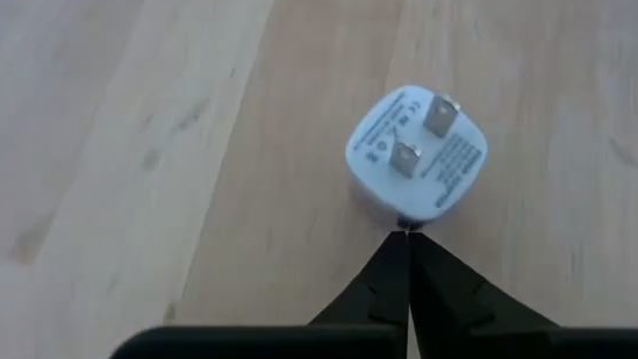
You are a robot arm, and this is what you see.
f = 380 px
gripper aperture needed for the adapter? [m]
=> 0.030 m.
